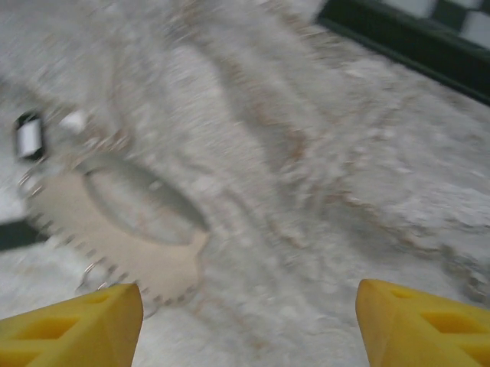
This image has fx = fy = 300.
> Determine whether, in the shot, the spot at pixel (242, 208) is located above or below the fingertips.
In the shot, the spot at pixel (242, 208) is above the fingertips.
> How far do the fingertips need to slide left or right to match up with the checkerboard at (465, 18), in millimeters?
The lateral move that lines the hand up with the checkerboard at (465, 18) is 212 millimeters to the right.
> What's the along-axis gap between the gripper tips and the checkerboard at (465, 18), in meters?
The remaining forward travel before the fingers are even with the checkerboard at (465, 18) is 0.258 meters.
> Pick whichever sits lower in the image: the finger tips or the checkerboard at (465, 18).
The finger tips are lower in the image.
